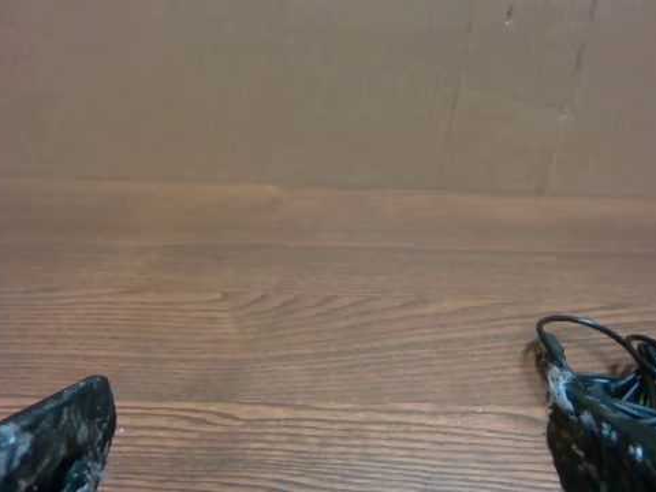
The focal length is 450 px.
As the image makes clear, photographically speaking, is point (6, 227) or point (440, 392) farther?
point (6, 227)

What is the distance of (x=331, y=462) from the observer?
0.865 feet

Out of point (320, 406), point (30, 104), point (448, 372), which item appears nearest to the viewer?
point (320, 406)

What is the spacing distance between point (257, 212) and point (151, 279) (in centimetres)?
16.5

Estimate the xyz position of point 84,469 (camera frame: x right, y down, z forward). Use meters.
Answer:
(-0.046, 0.042, 0.084)

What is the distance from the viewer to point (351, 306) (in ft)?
1.284

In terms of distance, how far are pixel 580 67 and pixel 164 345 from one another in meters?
0.570

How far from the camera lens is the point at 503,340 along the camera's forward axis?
0.356m

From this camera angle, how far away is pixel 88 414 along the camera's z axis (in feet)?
0.278

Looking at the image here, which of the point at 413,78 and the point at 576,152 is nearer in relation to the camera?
the point at 413,78

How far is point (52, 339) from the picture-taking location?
1.144ft

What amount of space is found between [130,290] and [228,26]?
0.326m

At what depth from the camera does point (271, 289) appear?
41.1 cm

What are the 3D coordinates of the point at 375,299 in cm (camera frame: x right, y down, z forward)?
(4.3, 4.8, 40.0)

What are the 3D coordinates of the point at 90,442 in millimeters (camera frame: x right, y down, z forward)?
(-46, 38, 86)

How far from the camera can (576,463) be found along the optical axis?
85 mm

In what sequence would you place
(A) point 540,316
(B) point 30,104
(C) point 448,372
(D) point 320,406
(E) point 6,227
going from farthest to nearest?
(B) point 30,104
(E) point 6,227
(A) point 540,316
(C) point 448,372
(D) point 320,406

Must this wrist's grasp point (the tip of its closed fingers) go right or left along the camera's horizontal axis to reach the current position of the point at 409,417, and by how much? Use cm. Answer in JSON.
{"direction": "right", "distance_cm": 5.3}

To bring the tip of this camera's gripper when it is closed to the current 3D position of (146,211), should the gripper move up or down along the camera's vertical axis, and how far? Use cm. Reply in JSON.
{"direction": "up", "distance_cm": 7.6}

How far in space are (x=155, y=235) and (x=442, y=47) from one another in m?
0.402

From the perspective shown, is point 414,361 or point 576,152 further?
point 576,152

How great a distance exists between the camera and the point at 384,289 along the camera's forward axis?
0.415m

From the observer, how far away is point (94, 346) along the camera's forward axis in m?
0.342

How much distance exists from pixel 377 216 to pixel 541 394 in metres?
0.286

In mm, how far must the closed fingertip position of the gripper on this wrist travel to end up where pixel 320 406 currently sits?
217

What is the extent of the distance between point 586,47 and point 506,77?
0.100 m

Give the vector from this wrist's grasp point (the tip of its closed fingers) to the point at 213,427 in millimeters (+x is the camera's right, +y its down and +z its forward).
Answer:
(-74, 81, 188)
